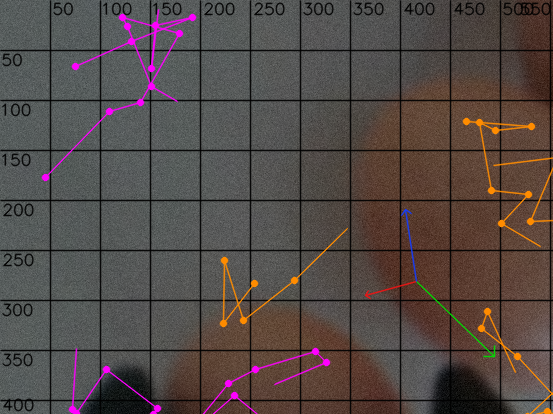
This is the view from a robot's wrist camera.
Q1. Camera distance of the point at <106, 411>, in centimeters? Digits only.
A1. 9.6

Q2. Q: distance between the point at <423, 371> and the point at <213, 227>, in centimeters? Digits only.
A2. 5.4

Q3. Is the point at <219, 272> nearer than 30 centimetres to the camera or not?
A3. yes

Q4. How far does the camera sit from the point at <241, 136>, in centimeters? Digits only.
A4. 15.7

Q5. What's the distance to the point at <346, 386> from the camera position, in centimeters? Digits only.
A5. 10.5

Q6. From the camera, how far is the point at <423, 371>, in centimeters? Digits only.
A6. 17.1

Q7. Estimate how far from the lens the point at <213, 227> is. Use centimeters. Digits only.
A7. 15.6

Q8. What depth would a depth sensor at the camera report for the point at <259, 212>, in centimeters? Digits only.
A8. 15.9

